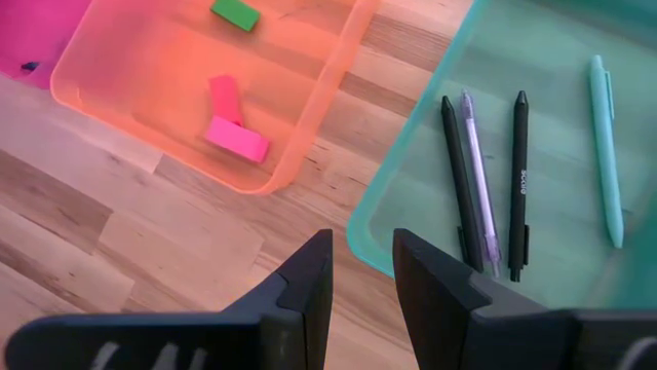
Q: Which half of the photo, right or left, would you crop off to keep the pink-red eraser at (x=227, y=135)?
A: Right
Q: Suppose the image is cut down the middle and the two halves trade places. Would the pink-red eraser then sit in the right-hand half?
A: Yes
